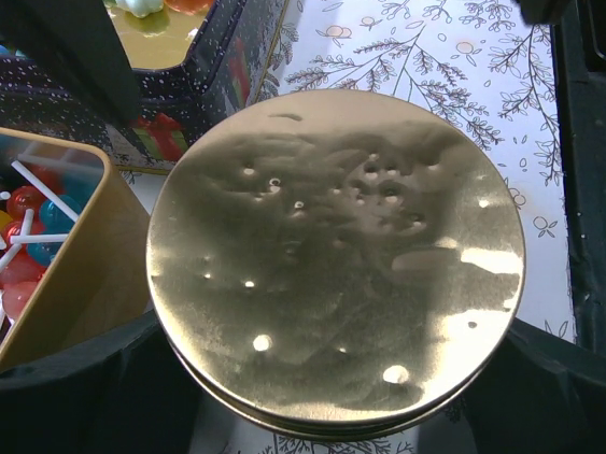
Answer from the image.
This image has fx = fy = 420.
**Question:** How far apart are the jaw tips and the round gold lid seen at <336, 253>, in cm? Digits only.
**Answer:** 6.4

